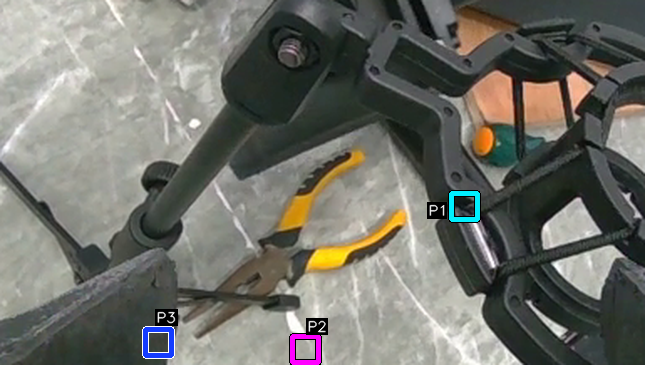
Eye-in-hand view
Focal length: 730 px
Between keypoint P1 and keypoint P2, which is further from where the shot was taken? Keypoint P2, it's more distant.
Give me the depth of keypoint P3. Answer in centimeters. That's 14.3 cm.
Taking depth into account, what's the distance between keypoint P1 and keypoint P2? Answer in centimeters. About 31.3 cm, straight-line.
